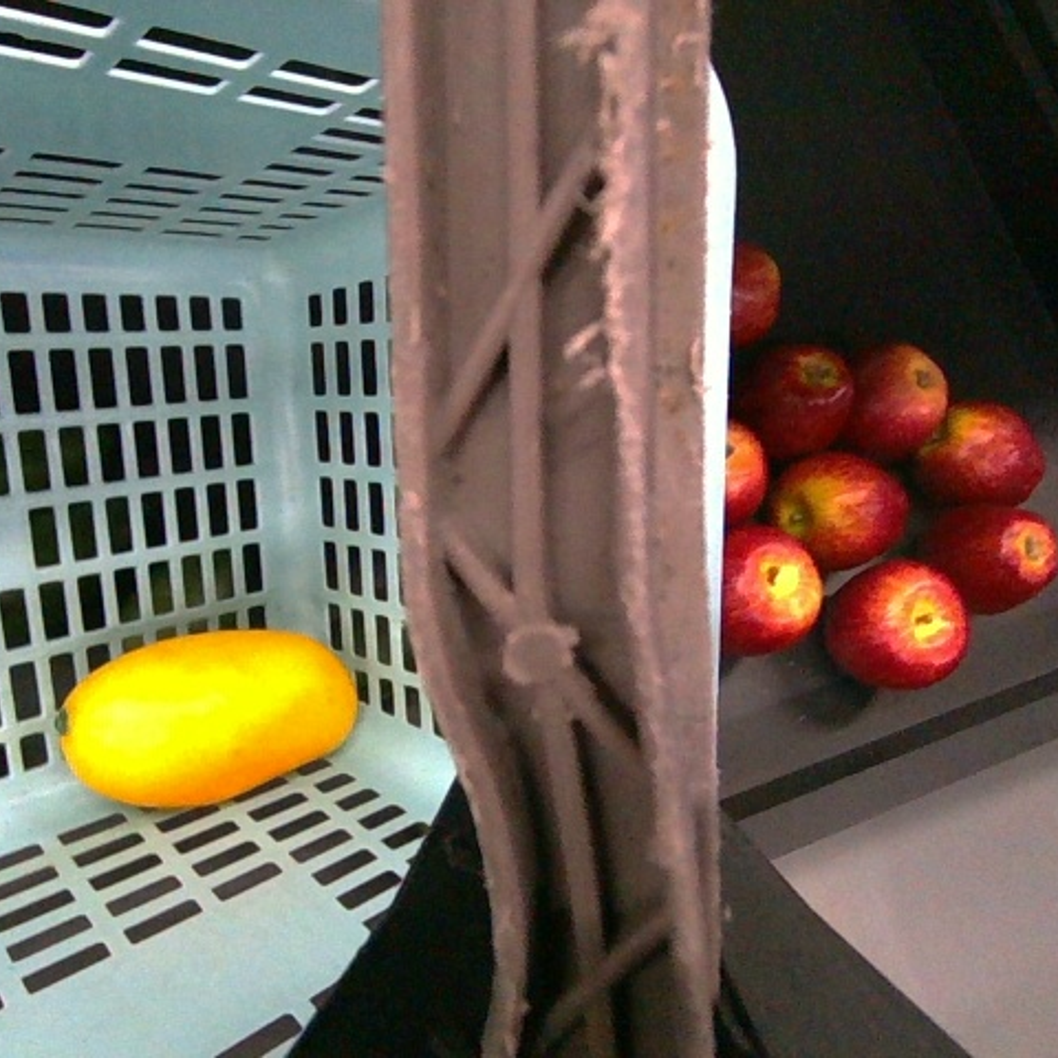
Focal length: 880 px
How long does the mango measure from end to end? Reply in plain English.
I'd guess 10.3cm.
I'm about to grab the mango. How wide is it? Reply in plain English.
Around 6.0cm, I'd say.
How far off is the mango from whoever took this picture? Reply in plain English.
Roughly 29.8cm.
